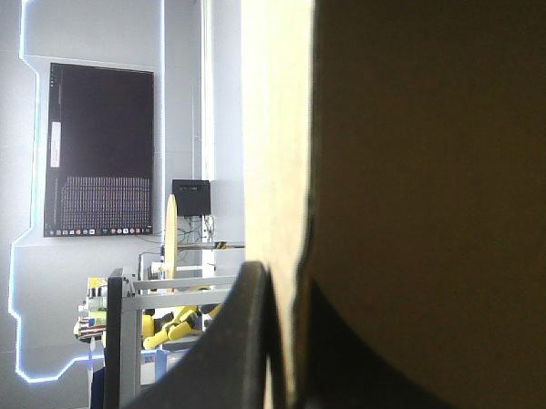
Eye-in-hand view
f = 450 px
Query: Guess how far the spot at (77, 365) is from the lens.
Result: It's about 3616 millimetres away.
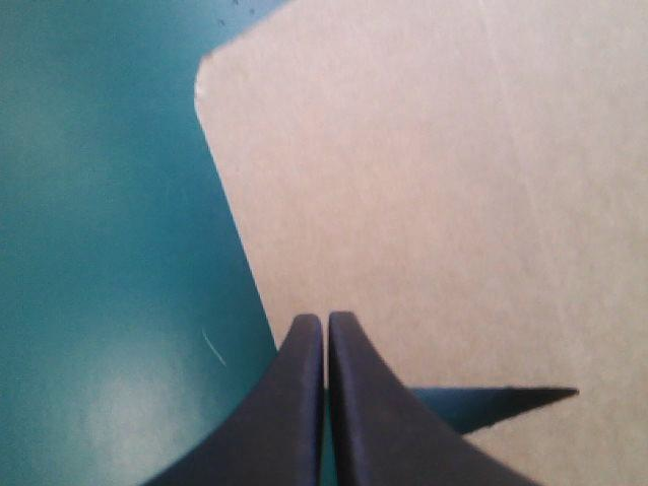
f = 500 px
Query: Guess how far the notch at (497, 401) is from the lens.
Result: It's about 221 millimetres away.
